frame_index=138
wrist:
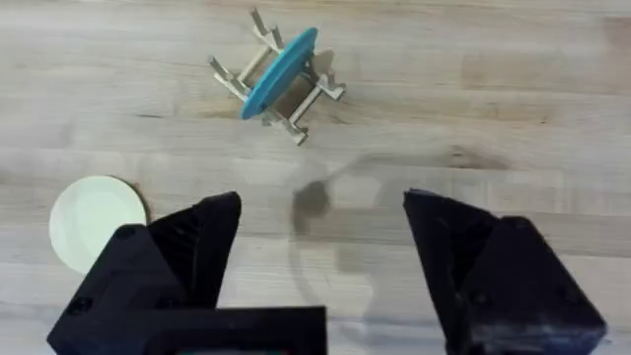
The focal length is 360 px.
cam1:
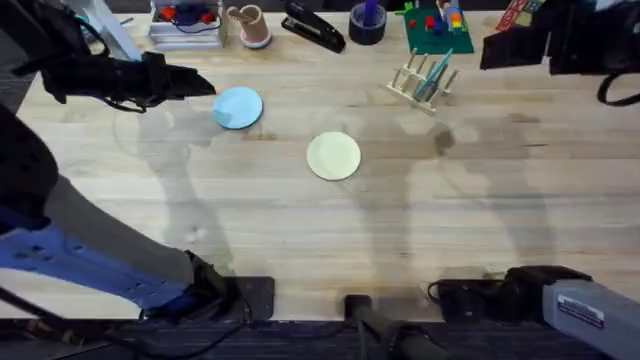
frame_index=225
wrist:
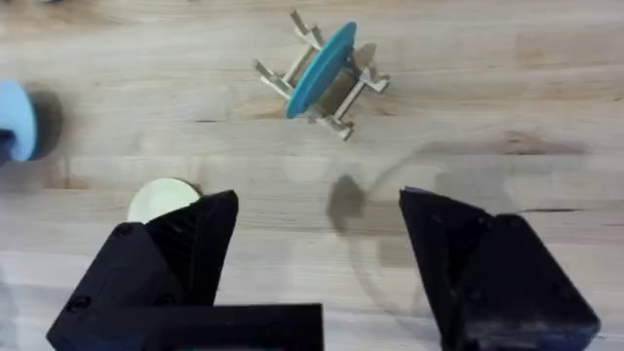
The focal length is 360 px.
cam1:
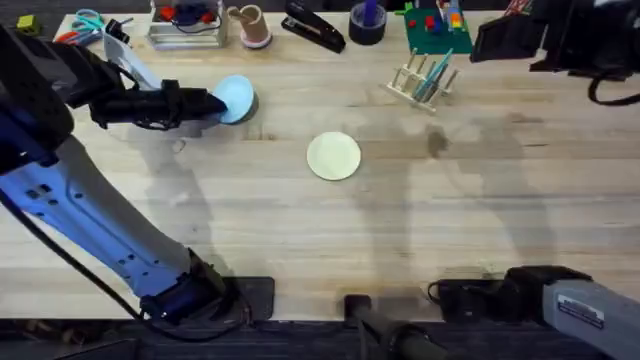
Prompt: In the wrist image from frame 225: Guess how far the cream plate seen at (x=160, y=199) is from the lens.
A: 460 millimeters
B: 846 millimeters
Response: A

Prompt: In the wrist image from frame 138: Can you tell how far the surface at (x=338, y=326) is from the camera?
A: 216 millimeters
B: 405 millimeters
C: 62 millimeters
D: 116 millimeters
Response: B

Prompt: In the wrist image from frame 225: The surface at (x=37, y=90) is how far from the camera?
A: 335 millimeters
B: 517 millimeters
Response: B

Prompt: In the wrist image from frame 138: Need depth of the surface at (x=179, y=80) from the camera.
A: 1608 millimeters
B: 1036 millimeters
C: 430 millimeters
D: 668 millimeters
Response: C

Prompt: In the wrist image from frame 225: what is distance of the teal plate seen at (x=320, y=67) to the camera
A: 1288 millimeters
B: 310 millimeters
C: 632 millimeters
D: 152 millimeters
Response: B

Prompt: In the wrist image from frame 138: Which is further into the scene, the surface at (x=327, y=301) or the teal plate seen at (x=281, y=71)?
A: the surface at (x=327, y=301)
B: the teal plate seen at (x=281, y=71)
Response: A

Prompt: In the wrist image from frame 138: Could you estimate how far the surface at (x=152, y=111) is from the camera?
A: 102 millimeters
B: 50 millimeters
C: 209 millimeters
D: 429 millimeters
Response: D

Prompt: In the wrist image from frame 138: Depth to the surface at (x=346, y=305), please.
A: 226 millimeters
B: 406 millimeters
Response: B

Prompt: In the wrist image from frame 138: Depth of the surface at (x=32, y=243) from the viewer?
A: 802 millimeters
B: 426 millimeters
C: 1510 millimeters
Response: B

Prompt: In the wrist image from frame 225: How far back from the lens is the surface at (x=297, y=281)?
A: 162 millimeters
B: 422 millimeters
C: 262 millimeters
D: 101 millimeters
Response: B

